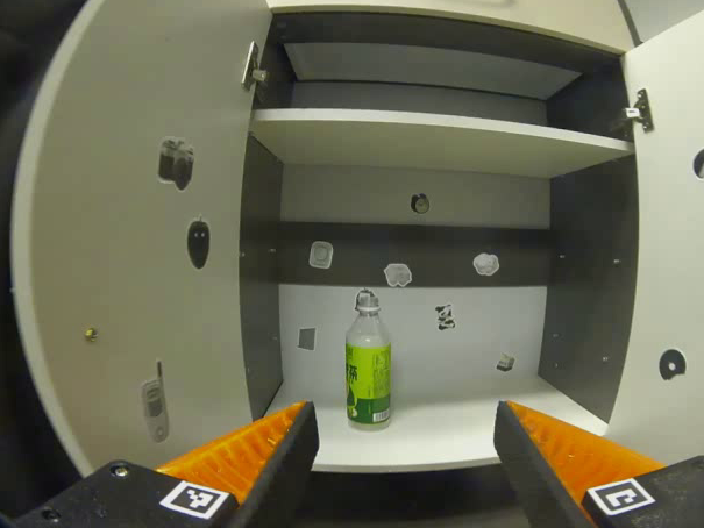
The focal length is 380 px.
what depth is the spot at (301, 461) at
12.9 cm, roughly.

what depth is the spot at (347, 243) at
60.5 cm, roughly.

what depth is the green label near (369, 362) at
47.4 cm, roughly.

